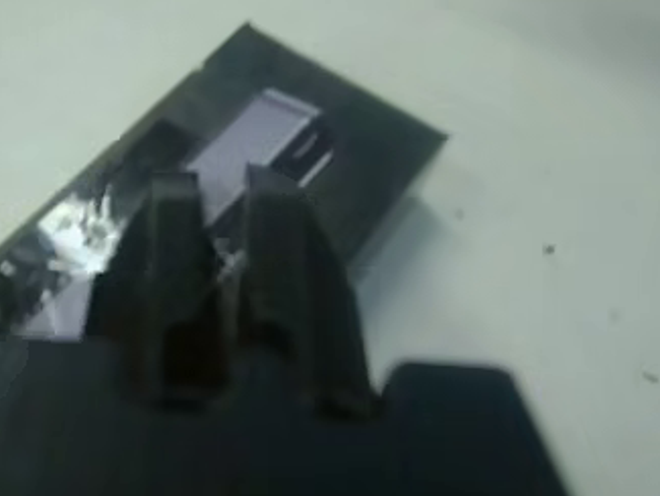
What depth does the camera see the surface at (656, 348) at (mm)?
approx. 131 millimeters
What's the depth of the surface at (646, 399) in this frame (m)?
approx. 0.126 meters
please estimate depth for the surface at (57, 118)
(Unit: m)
approx. 0.134 meters
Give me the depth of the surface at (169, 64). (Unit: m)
approx. 0.145 meters
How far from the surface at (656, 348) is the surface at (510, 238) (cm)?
approx. 3.4 centimeters
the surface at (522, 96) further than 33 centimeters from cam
no
